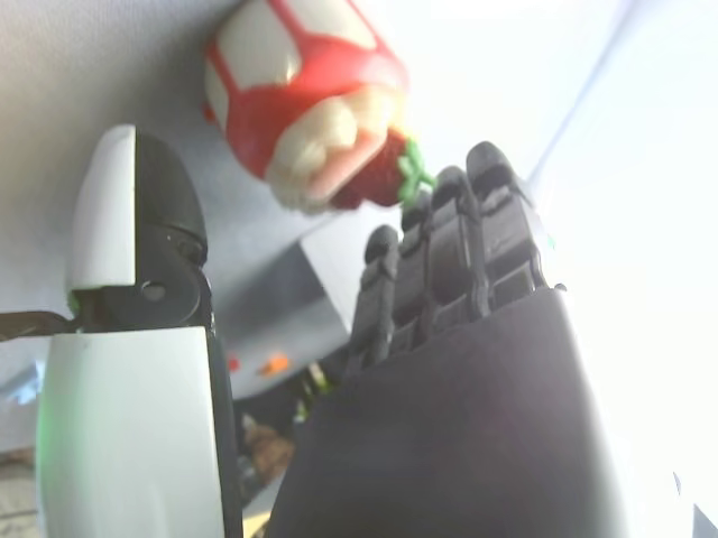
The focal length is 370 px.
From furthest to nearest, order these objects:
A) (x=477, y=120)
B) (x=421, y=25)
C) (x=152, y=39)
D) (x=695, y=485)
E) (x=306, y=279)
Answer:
(x=695, y=485) > (x=306, y=279) > (x=477, y=120) > (x=421, y=25) > (x=152, y=39)

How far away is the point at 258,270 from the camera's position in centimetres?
27.7

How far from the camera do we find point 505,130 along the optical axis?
0.291 m

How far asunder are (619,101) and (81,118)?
353mm

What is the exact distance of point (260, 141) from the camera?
0.110 metres

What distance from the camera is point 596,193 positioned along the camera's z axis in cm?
38.0

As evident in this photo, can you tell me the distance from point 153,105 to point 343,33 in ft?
0.225

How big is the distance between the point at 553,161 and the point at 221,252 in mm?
345

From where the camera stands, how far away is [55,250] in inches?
6.07

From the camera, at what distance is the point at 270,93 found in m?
0.102

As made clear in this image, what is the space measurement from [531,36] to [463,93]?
0.150 ft

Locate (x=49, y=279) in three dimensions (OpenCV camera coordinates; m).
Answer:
(-0.154, -0.003, 0.168)

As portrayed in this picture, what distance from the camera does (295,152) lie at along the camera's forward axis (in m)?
0.106

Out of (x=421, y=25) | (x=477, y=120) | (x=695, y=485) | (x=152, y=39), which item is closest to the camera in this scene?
(x=152, y=39)

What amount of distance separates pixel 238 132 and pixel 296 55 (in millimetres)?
29

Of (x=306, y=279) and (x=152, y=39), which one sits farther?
(x=306, y=279)

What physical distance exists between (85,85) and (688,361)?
0.554 meters

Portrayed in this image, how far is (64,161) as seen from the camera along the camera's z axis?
0.121 m

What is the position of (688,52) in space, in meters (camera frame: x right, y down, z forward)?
(0.201, -0.155, 0.238)

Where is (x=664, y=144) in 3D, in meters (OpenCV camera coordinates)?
(0.226, -0.115, 0.294)

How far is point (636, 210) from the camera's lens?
1.172 ft

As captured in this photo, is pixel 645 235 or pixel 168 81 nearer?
pixel 168 81

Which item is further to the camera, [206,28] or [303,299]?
[303,299]
